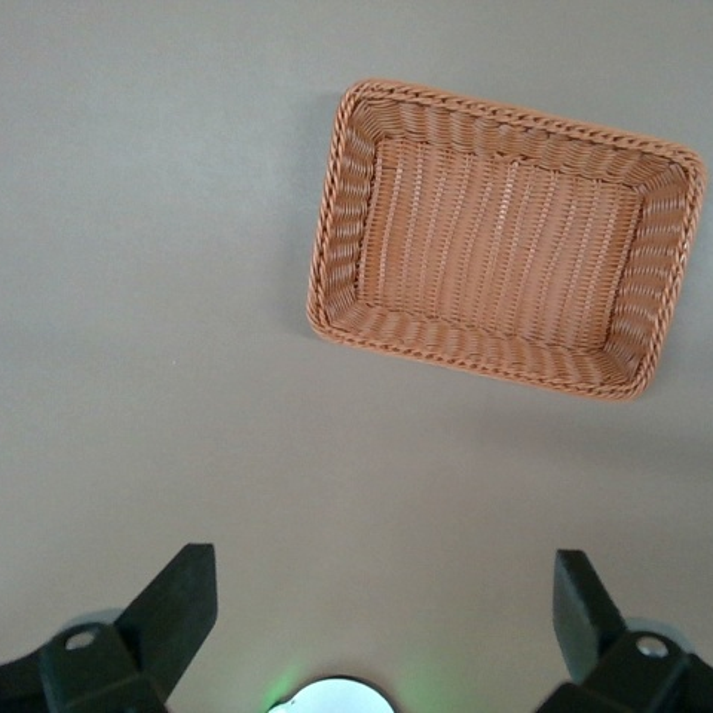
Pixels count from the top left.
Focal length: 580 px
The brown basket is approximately 34.4 cm in width.
